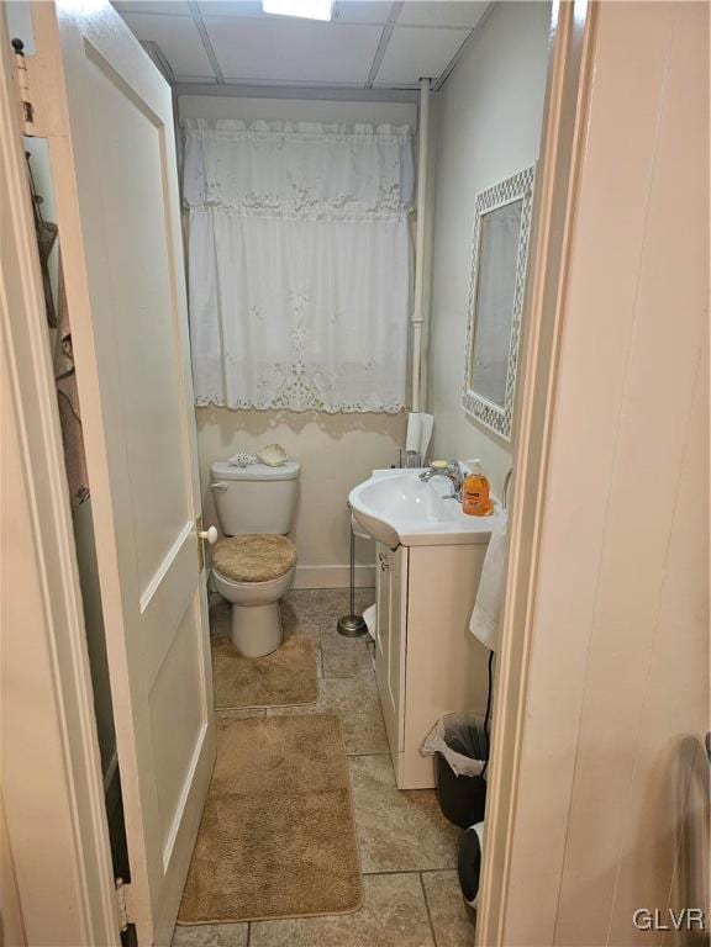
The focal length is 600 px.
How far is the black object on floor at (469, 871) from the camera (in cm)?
152.4
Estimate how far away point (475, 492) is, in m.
1.896
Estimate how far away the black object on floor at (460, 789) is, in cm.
176.1
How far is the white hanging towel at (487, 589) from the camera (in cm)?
154.1
